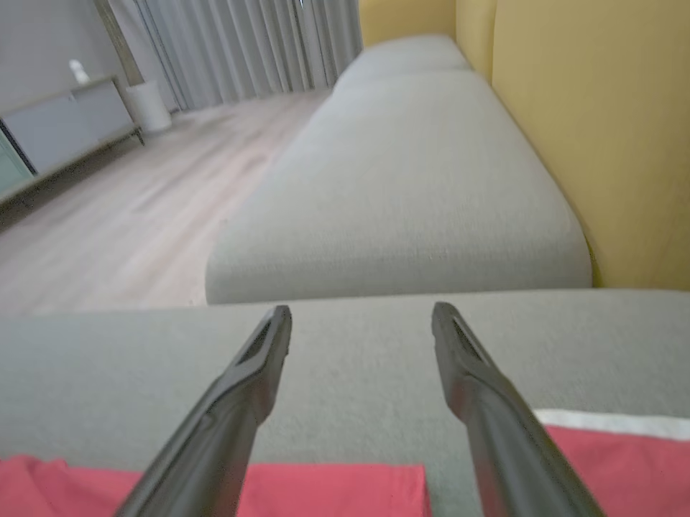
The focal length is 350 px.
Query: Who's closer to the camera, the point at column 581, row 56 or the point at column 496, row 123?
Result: point at column 581, row 56
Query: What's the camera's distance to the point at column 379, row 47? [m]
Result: 2.07
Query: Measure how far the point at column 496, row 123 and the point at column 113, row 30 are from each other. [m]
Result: 3.16
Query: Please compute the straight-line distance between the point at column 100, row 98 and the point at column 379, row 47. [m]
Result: 1.84
